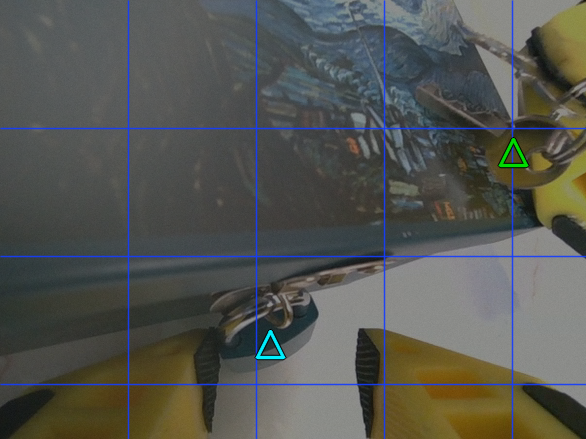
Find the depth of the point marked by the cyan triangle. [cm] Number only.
9.1

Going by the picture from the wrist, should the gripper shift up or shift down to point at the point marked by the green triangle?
up

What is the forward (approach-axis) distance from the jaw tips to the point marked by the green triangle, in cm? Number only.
1.0

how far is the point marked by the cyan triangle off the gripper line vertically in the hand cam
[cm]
up 0.3

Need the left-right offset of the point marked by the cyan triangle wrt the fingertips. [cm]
left 0.4

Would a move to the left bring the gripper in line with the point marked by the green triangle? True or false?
false

